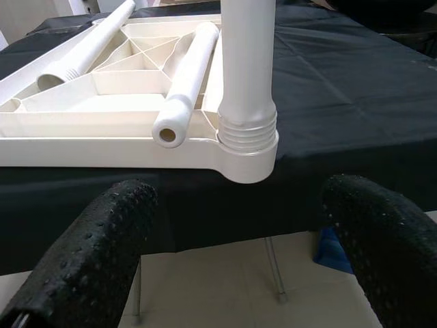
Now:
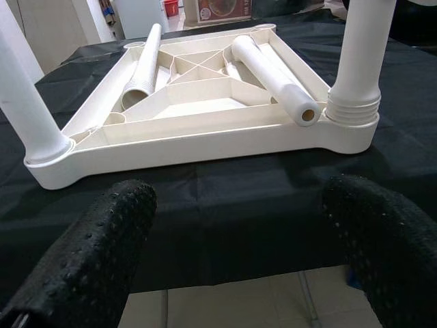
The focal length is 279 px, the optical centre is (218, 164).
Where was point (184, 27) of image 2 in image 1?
[160, 4]
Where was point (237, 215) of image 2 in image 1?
[197, 182]
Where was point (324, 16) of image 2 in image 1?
[300, 0]
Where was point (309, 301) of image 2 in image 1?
[277, 277]
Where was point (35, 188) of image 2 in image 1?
out of view
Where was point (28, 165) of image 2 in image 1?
out of view
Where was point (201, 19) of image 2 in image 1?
out of view
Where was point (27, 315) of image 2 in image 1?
on the gripper
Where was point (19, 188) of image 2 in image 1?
out of view
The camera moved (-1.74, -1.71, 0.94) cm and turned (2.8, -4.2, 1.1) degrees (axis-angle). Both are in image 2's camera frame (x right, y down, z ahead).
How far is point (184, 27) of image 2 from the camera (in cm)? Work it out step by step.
In image 1: (160, 4)
Lens distortion: small
Without the rotation = (160, 4) rotated by (-2.8, 4.2, -1.1) degrees = (179, 24)
Disparity in x = 179 - 184 = -5 px, too small to triangulate
Depth ~ 98.7 cm
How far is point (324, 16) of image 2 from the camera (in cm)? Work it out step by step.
In image 1: (300, 0)
Lens distortion: small
Without the rotation = (300, 0) rotated by (-2.8, 4.2, -1.1) degrees = (317, 13)
Disparity in x = 317 - 324 = -7 px, too small to triangulate
Depth ~ 84.1 cm
